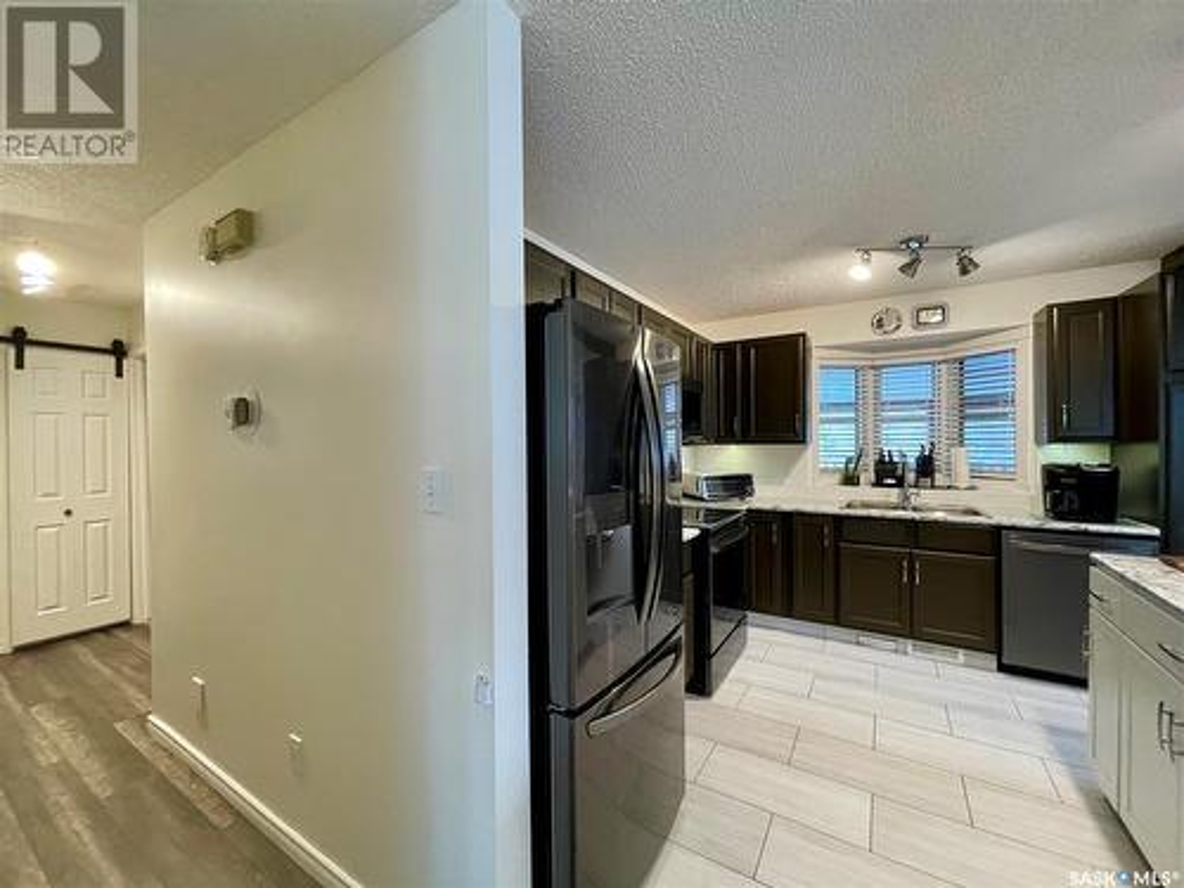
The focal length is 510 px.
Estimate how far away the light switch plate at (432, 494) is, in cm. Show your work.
Edges: (433, 466), (433, 515)
True span ≈ 12.8 cm
Apparent span = 515 − 466 = 49 px
Depth = focal length × true span / apparent span = 510 × 12.8 / 49 = 133.2 cm
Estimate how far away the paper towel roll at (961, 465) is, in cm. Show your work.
Edges: (959, 446), (960, 488)
True span ≈ 32.1 cm
Apparent span = √((960 − 959)² + (488 − 446)²) = 42 px
Depth = focal length × true span / apparent span = 510 × 32.1 / 42 = 389.8 cm
